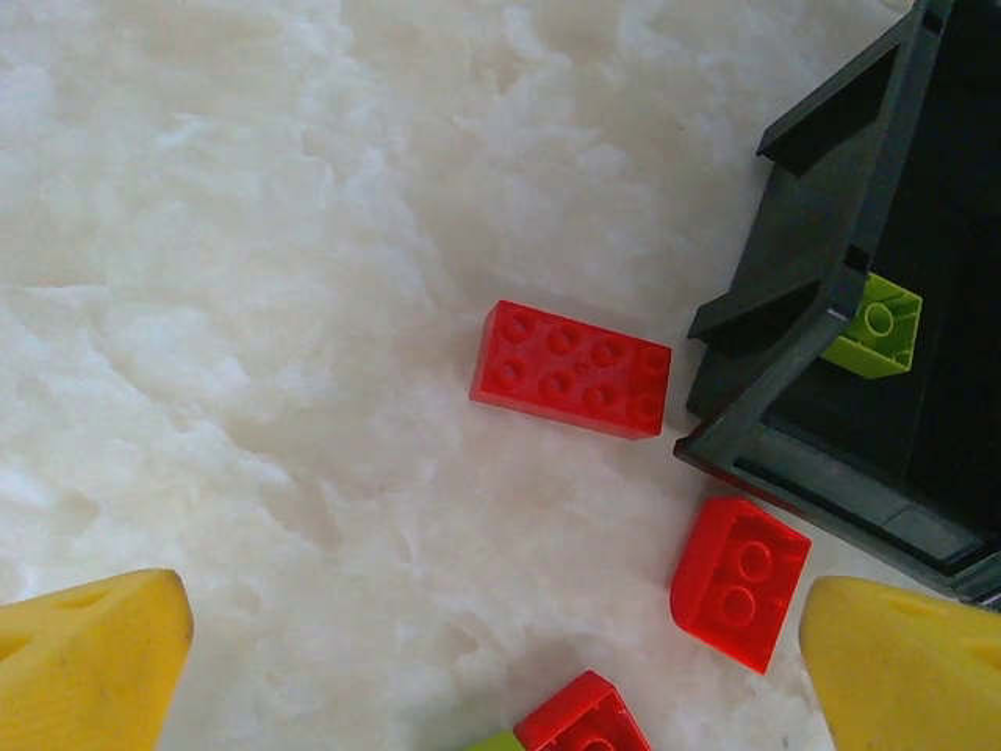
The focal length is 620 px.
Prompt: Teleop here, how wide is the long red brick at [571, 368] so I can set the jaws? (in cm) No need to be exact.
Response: around 3cm

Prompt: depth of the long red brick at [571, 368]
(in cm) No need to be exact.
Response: around 20cm

